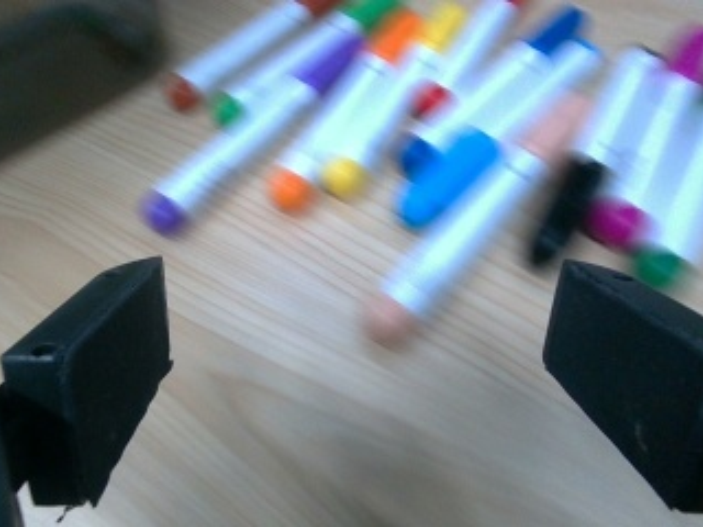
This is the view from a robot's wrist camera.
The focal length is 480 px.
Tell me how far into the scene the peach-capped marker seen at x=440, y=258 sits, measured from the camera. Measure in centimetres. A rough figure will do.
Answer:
15 cm.
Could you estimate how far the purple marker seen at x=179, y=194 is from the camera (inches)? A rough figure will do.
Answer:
7 in.
